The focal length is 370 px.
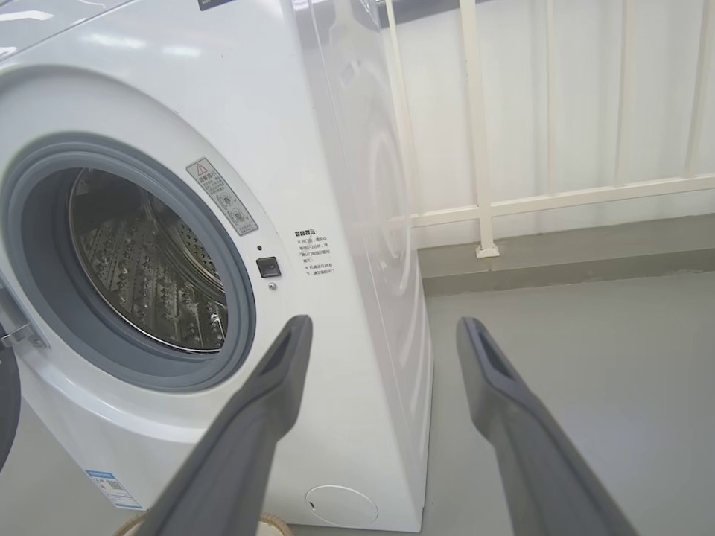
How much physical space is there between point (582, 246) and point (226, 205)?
113.2cm

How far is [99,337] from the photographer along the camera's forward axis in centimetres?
52.8

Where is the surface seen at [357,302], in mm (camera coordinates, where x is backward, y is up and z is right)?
(-360, -34, 0)

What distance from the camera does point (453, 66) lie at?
1.131 m

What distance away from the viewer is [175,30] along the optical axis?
0.299 meters

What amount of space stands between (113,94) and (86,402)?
445 mm

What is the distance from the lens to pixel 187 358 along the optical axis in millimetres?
558

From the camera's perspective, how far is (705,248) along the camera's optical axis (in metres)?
0.937

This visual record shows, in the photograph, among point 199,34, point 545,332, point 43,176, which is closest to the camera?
point 199,34

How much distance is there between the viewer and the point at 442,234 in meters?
1.330

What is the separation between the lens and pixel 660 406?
61.6 cm

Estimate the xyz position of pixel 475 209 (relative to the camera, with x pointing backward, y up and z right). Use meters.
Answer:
(-1.205, 0.191, 0.385)

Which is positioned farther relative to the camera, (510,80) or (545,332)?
(510,80)

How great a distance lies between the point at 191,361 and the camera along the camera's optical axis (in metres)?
0.549

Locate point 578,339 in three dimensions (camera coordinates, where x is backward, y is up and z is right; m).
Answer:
(-0.840, -0.169, 0.526)

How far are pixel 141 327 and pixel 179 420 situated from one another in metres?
0.165

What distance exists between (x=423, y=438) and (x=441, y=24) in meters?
1.124

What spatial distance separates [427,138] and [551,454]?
49.48 inches

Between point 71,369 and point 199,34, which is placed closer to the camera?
point 199,34

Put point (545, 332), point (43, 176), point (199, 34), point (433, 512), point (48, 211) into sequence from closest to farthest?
point (199, 34) < point (43, 176) < point (48, 211) < point (433, 512) < point (545, 332)

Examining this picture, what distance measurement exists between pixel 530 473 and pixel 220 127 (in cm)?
33.4

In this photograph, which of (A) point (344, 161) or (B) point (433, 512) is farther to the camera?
(B) point (433, 512)

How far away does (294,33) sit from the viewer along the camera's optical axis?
28.2 centimetres
